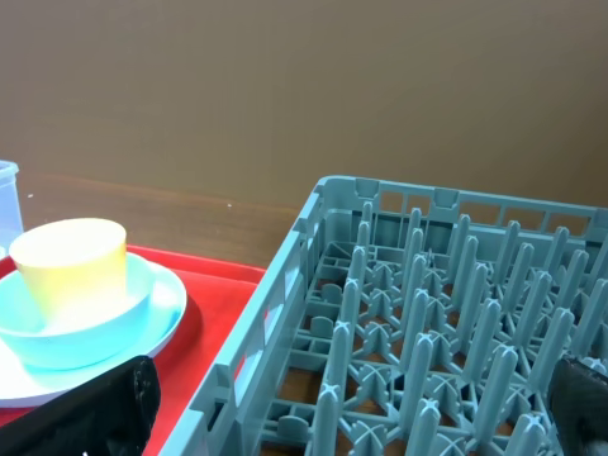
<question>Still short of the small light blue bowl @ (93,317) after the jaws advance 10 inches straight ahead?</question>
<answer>Nope.</answer>
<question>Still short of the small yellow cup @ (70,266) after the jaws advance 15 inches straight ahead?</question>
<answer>Nope.</answer>
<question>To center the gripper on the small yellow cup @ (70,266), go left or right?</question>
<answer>Left.</answer>
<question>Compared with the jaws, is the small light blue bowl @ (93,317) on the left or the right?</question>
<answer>Left.</answer>
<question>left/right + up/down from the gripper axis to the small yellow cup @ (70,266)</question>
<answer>Left 8.0 inches, down 3.0 inches.</answer>
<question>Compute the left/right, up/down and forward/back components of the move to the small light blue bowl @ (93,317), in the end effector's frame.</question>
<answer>Left 8.1 inches, down 4.9 inches, forward 7.3 inches.</answer>
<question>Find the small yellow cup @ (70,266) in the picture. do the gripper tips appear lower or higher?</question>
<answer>Lower.</answer>
